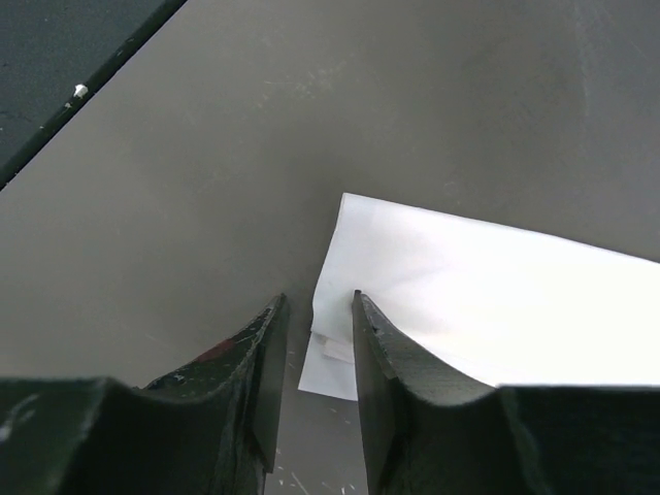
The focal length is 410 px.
From this vantage point, how far off is the spot at 88,30?
Options: 64 millimetres | 120 millimetres
120 millimetres
what depth is the spot at 546,186 at
Options: 39 millimetres | 76 millimetres | 288 millimetres | 148 millimetres
148 millimetres
Distance, the spot at 640,32 to the spot at 546,186?
Options: 14 millimetres | 29 millimetres | 118 millimetres | 58 millimetres
58 millimetres
In this picture, how far from the camera is the spot at 615,130?
Options: 145 millimetres | 69 millimetres
145 millimetres
Need depth of the spot at 12,139 from the camera.
Options: 260 millimetres | 127 millimetres | 532 millimetres
127 millimetres
